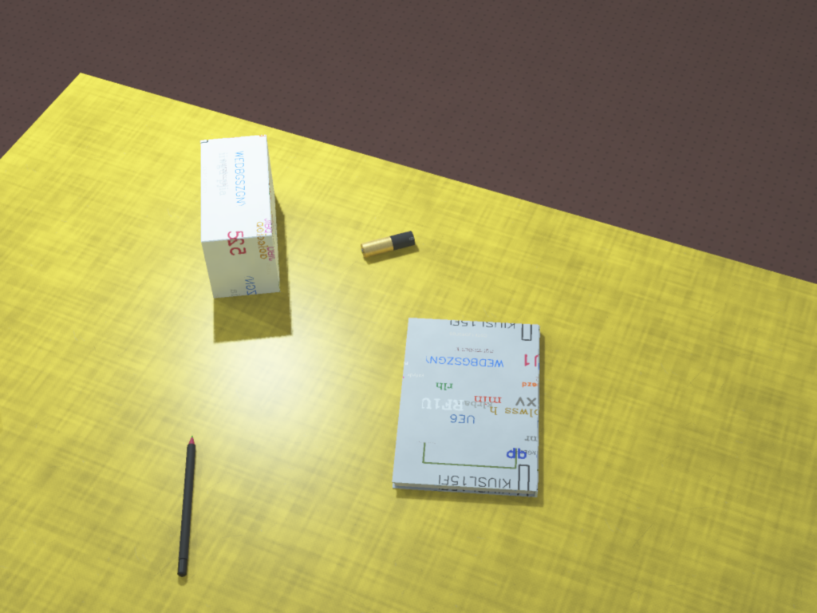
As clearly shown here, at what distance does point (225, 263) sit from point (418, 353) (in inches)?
7.49

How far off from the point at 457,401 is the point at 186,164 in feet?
1.326

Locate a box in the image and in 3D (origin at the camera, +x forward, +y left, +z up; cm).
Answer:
[238, 216], at (104.6, 15.0, 7.9)

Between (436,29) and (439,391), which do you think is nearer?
(439,391)

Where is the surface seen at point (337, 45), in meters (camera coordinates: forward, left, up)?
(2.504, 0.150, 0.554)

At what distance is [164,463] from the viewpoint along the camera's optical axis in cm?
97.4

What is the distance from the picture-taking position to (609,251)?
1.118 meters

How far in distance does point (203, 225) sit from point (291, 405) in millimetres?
178

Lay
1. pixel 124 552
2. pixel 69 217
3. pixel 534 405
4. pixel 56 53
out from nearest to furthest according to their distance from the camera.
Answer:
pixel 124 552 → pixel 534 405 → pixel 69 217 → pixel 56 53

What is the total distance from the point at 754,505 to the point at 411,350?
312 millimetres

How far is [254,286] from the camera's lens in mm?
1081

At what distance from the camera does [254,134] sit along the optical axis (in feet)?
4.030

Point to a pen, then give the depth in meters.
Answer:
(187, 509), 0.938 meters

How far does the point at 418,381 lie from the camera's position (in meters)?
1.012

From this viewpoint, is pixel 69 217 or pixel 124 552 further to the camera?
pixel 69 217

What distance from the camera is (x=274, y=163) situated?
47.27 inches

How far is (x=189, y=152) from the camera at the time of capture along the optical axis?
3.979 ft

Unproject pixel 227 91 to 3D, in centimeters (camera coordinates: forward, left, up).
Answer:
(241.3, 36.9, 43.9)

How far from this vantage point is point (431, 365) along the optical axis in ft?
3.356
